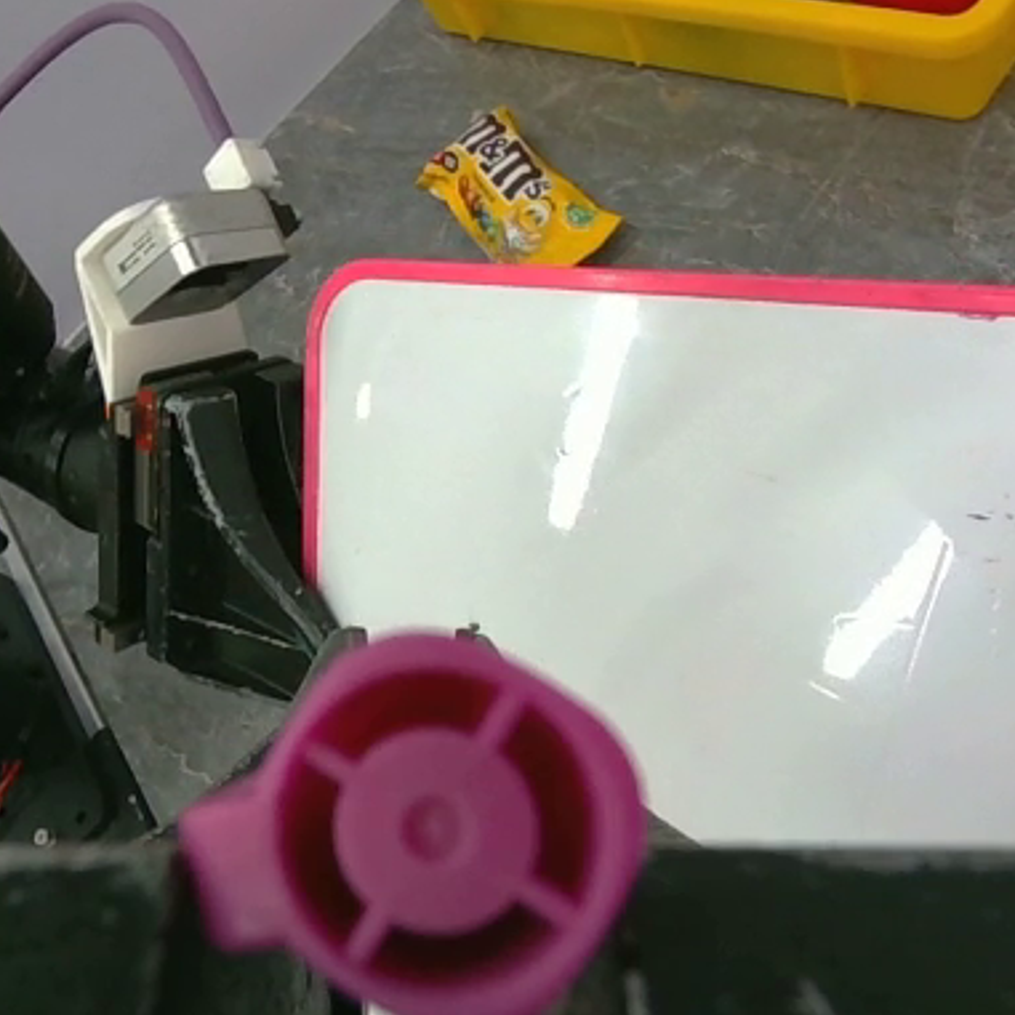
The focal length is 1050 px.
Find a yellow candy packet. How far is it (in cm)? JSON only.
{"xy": [515, 203], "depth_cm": 52.4}
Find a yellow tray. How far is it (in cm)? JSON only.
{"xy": [941, 65], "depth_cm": 41.5}
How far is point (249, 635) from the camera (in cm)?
34.2
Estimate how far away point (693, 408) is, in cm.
25.6
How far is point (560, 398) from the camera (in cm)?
27.7
